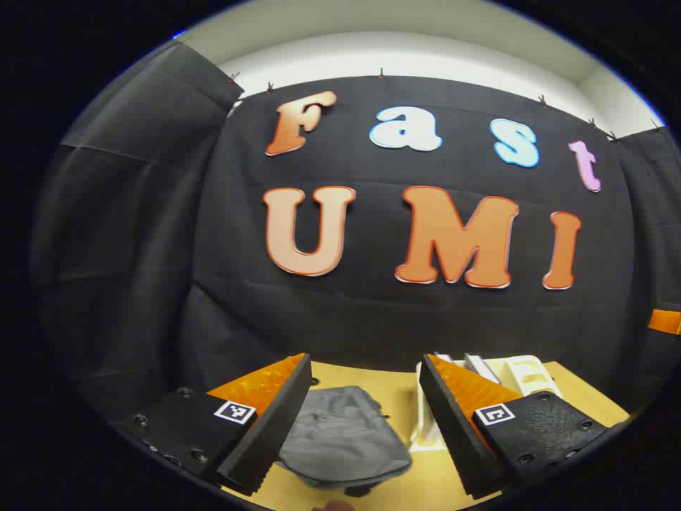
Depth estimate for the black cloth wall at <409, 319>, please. 66.1 cm
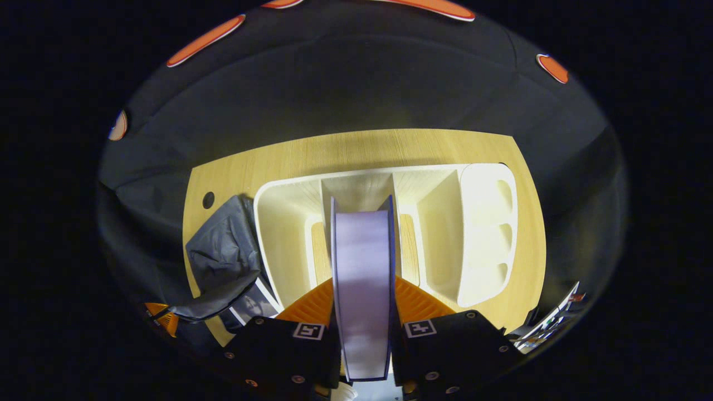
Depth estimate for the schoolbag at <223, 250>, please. 30.4 cm
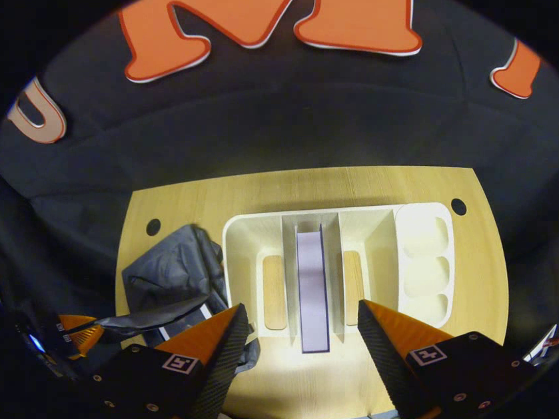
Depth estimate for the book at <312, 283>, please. 20.0 cm
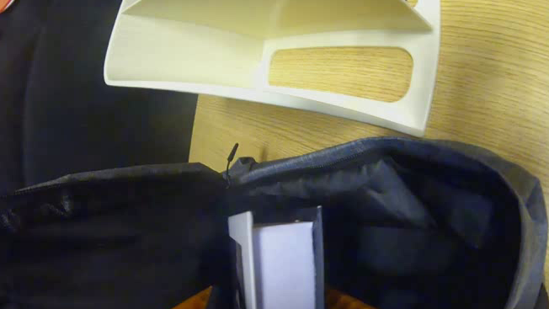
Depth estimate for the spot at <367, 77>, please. 20.5 cm
